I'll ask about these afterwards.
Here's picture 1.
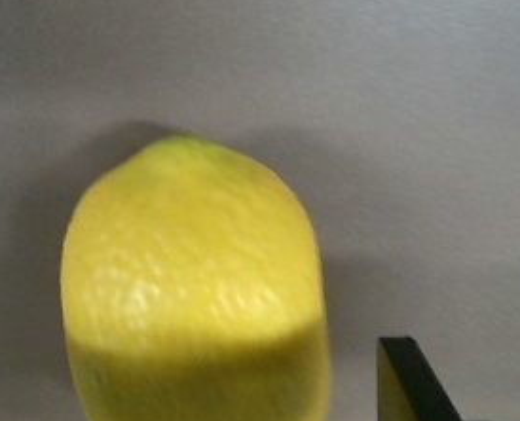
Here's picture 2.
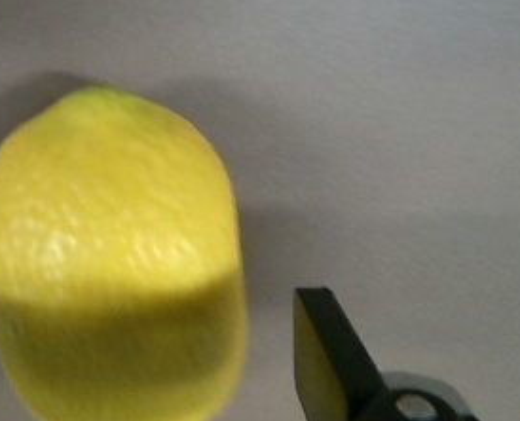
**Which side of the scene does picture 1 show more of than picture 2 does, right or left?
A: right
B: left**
B: left

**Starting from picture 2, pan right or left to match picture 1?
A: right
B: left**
B: left

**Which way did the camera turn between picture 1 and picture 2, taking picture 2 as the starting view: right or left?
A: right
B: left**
B: left

